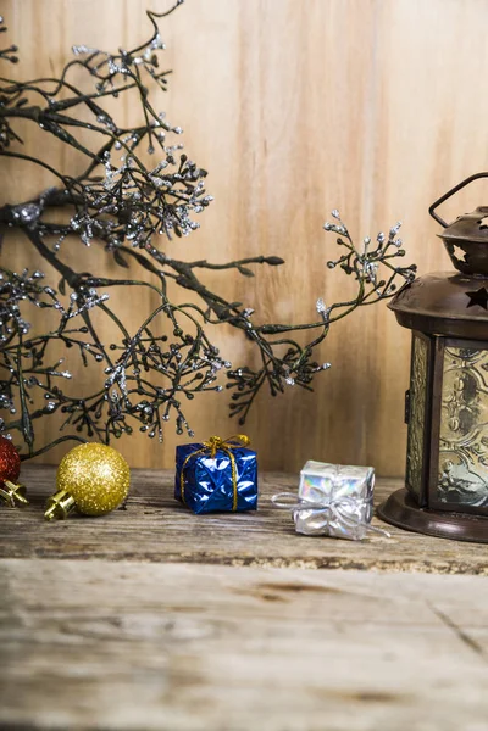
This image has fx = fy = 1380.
Prompt: Figure out the length of the silver ribbon bow at x=328, y=515. Roughly is fine.
Response: 4 centimeters

Prompt: 1 centimeter wide hole, the blue gift box at x=216, y=476 pass or not
Response: no

Prompt: distance from camera to the silver ribbon bow at x=328, y=515? Roughly is fine.
Response: 47 centimeters

Prompt: Test: the silver gift box at x=334, y=501 width greater than 6 centimeters?
Response: no

Prompt: What's the distance from my viewpoint to the blue gift box at x=216, y=476? Roughly is fine.
Response: 49 centimeters

Prompt: is the gold glitter ornament ball at x=94, y=478 over 5 centimeters wide
Response: no

